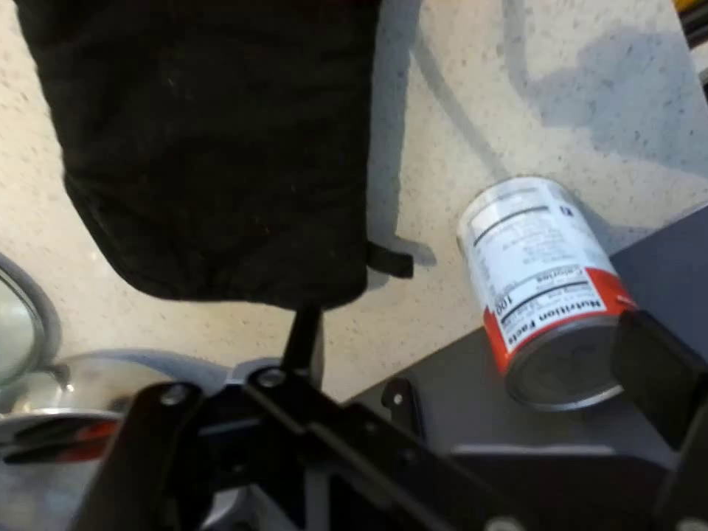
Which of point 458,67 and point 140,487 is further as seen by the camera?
point 458,67

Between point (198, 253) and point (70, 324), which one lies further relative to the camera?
point (70, 324)

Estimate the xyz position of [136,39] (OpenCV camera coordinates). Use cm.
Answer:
(-8.2, -8.5, 20.6)

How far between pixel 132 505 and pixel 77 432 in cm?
33.7

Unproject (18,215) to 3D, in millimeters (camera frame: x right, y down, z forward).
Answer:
(-185, -27, 303)

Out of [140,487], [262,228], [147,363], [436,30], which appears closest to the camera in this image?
[140,487]

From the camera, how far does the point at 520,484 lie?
3.42 inches

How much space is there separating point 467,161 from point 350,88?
0.10m

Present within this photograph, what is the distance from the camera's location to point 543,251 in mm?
265

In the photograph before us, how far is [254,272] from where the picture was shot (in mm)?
296

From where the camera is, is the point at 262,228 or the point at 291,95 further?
the point at 262,228

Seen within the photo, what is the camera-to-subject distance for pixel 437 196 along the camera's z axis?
0.32m

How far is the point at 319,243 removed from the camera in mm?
279

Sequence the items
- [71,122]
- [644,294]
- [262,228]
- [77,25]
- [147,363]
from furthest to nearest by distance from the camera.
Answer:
[147,363] > [644,294] > [262,228] > [71,122] > [77,25]

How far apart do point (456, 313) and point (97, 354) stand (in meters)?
0.26

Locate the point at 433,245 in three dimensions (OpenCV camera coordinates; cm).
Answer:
(5.1, -1.3, 34.6)

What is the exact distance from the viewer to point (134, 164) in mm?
238

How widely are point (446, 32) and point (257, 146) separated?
0.342 feet

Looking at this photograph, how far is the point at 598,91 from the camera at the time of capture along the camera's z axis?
0.28 meters

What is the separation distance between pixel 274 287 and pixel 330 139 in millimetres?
97

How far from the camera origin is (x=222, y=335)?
0.39 meters

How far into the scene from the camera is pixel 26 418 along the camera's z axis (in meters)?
0.33

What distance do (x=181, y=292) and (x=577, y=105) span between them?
23.7 cm
